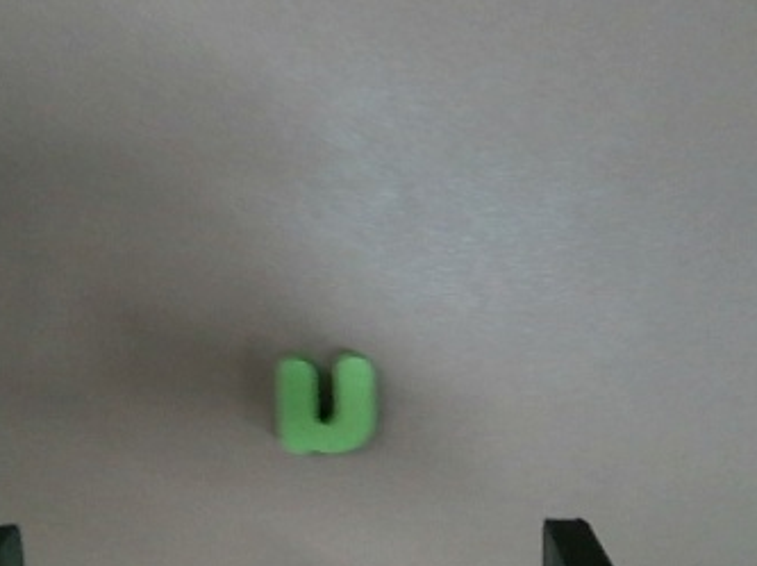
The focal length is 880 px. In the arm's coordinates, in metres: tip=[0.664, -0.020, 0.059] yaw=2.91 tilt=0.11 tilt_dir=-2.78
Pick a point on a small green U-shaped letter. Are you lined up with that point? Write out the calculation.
Small green U-shaped letter: pixel (305, 430)
Where the gripper would land: (277, 440)
Error right in the image ≈ 0.007 m
Error up in the image ≈ 0.003 m
Image right, in the arm's axes = (cos(yaw), sin(yaw)) = (cos(2.91), sin(2.91)) = (-0.973, 0.230)
Image up, in the arm's axes = (-sin(yaw), cos(yaw)) = (-0.230, -0.973)
Move = error right × image right + error up × image up = 0.007 × (-0.973, 0.230) + 0.003 × (-0.230, -0.973) = (-0.008, -0.001) m
Goal = tip + move = (0.664, -0.020) + (-0.008, -0.001) = (0.656, -0.021) m
Length of the move = √((-0.008)² + (-0.001)²) = 0.008 m
Lined up (within 0.02 m)? 0.008 < 0.02, so yes
